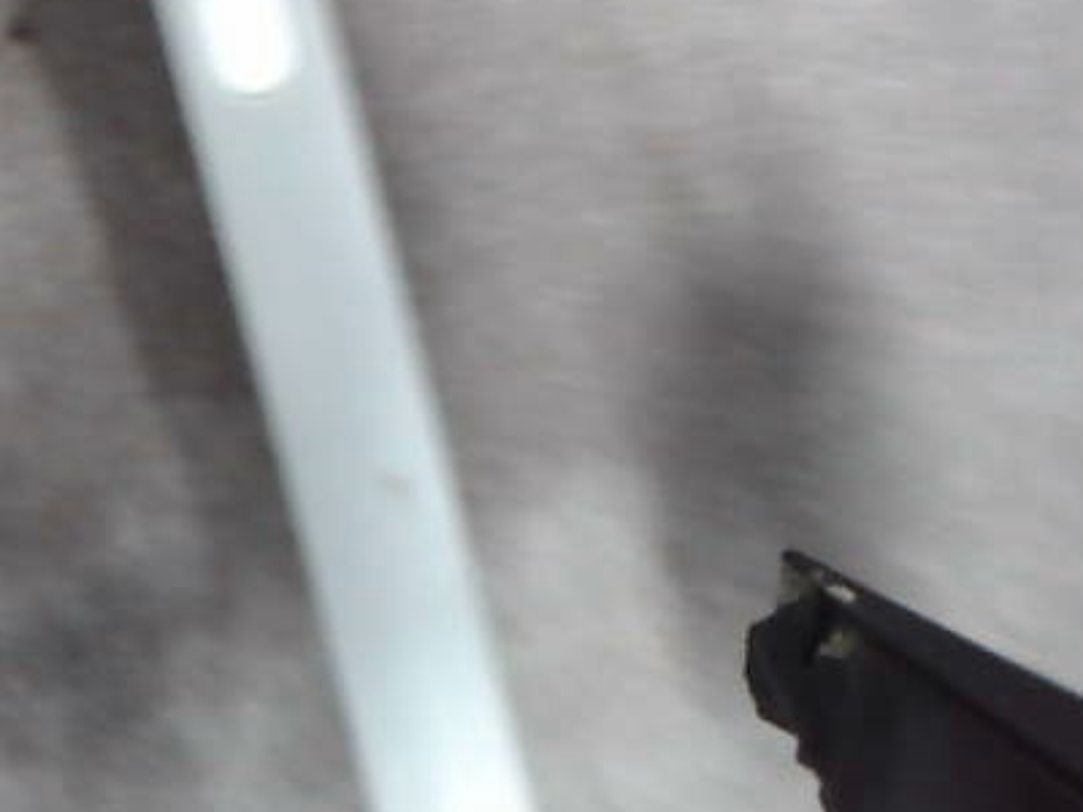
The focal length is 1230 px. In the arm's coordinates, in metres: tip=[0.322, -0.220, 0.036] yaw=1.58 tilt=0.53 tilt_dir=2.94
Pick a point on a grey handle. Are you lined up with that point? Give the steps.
Grey handle: pixel (331, 380)
Going straight down, the gripper lands at: (344, 592)
Offset right in the picture ~ -0.002 m
Offset up in the picture ~ 0.026 m
Picture right, in the arm's axes = (cos(yaw), sin(yaw)) = (cos(1.58), sin(1.58)) = (-0.009, 1.000)
Picture up, in the arm's axes = (-sin(yaw), cos(yaw)) = (-1.000, -0.009)
Move = offset right * picture right + offset up * picture up = -0.002 * (-0.009, 1.000) + 0.026 * (-1.000, -0.009) = (-0.026, -0.002) m
New position = tip + move = (0.322, -0.220) + (-0.026, -0.002) = (0.296, -0.222) m
Distance to move = sqrt((-0.026)**2 + (-0.002)**2) = 0.026 m
Lined up (within 0.02 m)? 0.026 >= 0.02, so no
